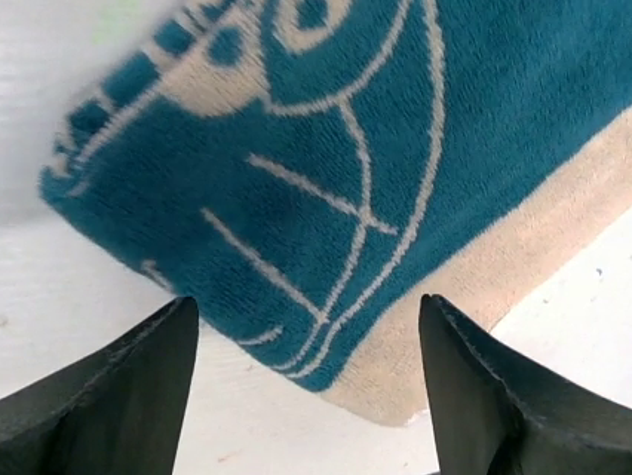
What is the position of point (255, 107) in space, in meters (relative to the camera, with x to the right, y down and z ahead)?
(-0.017, -0.036, 0.161)

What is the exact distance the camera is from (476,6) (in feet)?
0.53

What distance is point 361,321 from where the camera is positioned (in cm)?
22.1

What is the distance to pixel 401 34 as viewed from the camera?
16.0cm

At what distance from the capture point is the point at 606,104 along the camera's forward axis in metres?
0.20

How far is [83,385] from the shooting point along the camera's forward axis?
0.09 meters

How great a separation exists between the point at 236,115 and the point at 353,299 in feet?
0.28

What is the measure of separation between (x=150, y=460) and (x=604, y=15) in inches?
7.12

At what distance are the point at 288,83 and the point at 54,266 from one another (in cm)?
9.4

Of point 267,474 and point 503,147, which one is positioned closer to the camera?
point 503,147

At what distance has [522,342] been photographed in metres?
0.29

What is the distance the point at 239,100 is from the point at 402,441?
0.687ft

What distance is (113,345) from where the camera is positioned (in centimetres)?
11.3

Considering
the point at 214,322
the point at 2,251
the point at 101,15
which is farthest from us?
the point at 214,322

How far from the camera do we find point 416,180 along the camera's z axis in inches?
7.42

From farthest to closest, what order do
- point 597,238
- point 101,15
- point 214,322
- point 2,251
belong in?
point 597,238 > point 214,322 > point 2,251 > point 101,15

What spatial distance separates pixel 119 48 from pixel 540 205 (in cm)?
15.8

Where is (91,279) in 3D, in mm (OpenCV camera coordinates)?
(-73, 13, 191)

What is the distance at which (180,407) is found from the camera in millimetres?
135

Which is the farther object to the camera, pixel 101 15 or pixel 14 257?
pixel 14 257

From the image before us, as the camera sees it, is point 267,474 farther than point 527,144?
Yes

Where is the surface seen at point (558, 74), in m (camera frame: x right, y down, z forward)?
(0.080, -0.054, 0.184)

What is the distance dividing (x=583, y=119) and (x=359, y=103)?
0.09 metres
